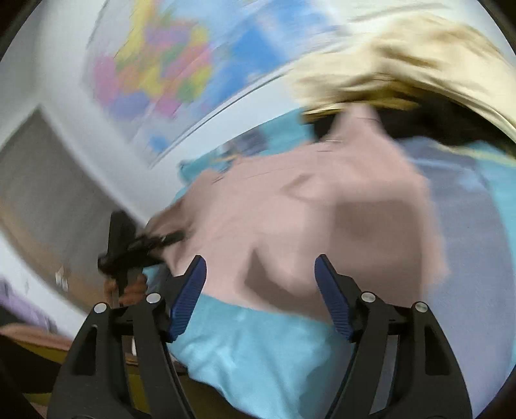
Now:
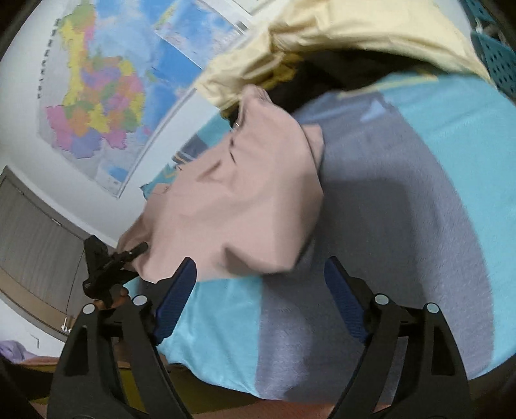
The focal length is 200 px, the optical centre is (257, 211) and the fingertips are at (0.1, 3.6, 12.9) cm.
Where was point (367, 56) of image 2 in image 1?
[470, 117]
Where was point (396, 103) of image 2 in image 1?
[492, 182]
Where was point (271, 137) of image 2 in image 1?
[380, 170]
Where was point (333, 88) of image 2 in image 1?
[429, 134]
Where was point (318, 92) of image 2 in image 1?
[413, 133]
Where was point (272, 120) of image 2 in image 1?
[387, 155]
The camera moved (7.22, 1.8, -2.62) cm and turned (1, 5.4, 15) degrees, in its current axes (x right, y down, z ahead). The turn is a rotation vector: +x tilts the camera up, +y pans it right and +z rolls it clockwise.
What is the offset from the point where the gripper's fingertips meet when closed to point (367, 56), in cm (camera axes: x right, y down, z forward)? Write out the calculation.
In image 1: (470, 117)
Lens distortion: too large to triangulate
Estimated depth ~ 15.1 cm
Right of the camera ~ 12.7 cm
Down from the camera ~ -17.9 cm
Offset = (right, down, depth) - fingertips = (12.7, -17.9, 15.1) - (0.1, 3.6, 12.9) = (12.6, -21.5, 2.2) cm
Between the fingers? no
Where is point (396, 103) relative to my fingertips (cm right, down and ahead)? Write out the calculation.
In image 1: (492, 182)
Lens distortion: too large to triangulate
Estimated depth ~ 14.4 cm
Right of the camera ~ 14.2 cm
Down from the camera ~ -10.9 cm
Offset = (right, down, depth) - fingertips = (14.2, -10.9, 14.4) - (0.1, 3.6, 12.9) = (14.1, -14.5, 1.5) cm
Between the fingers? no
